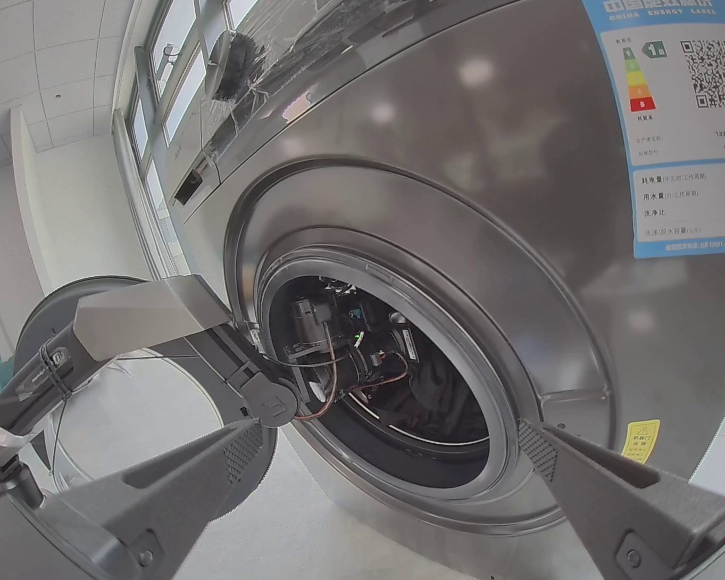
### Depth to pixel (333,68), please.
5.0in

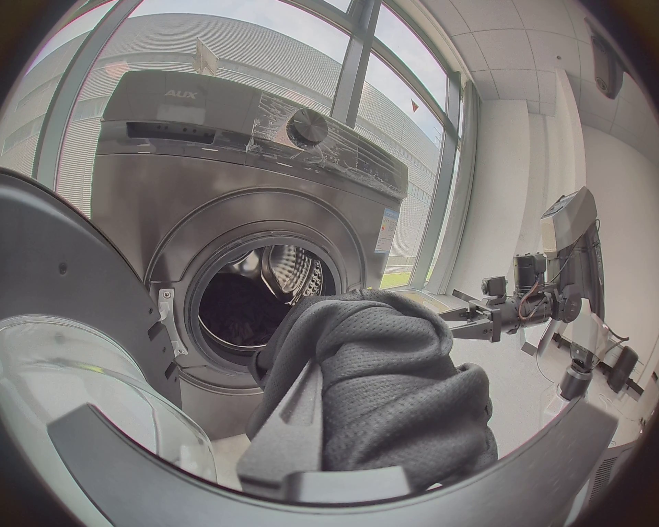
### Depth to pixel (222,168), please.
7.6in

